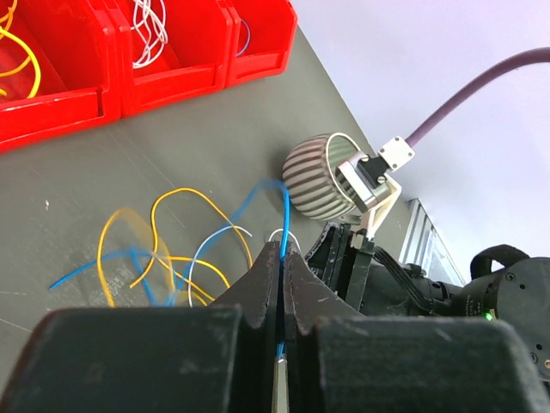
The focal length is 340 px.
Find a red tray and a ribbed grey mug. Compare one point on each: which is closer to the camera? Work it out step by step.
Red tray: at (70, 34), depth ≈ 22.7 cm
Ribbed grey mug: at (320, 197), depth ≈ 36.8 cm
Compare the depths: 22.7 < 36.8
Answer: red tray
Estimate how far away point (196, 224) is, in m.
0.311
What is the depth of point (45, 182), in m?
0.233
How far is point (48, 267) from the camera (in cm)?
22.1
